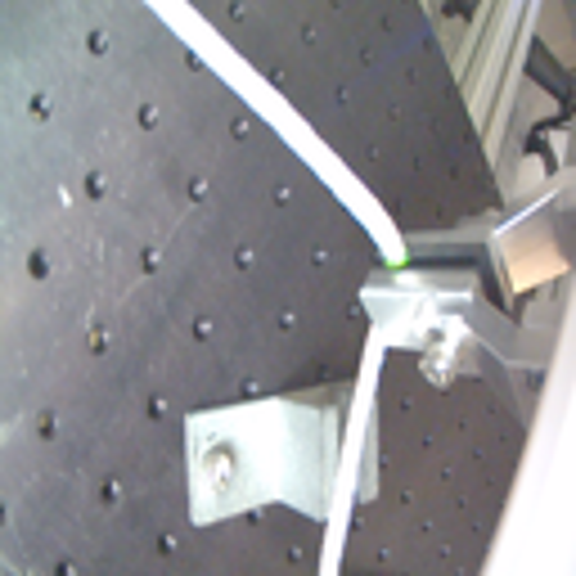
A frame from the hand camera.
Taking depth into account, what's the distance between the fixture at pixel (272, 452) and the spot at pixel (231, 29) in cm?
Roughly 11.7 cm in a straight line.
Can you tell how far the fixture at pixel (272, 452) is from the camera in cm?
16.7 cm, roughly.
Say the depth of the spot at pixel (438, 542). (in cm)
Roughly 23.6 cm.
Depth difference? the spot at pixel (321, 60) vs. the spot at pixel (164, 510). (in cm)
The spot at pixel (321, 60) is farther by 4.7 cm.
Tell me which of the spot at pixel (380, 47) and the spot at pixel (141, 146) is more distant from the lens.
I'd go with the spot at pixel (380, 47).
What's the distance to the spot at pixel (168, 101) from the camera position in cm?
About 14.9 cm from the camera.
